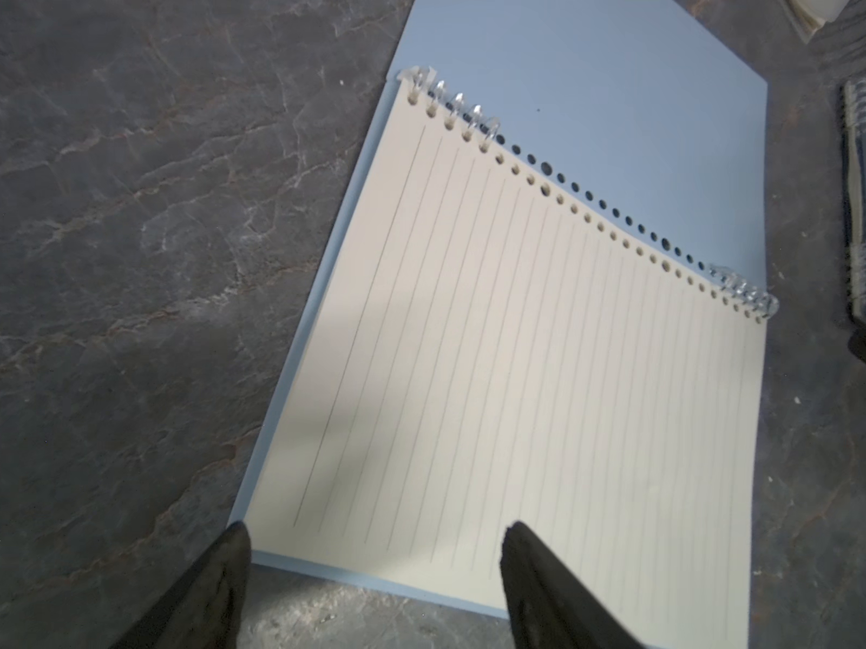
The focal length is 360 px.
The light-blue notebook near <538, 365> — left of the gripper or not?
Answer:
Nope.
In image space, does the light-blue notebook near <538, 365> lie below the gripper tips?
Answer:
Nope.
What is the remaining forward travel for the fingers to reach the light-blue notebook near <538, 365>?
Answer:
Still 0.080 metres.
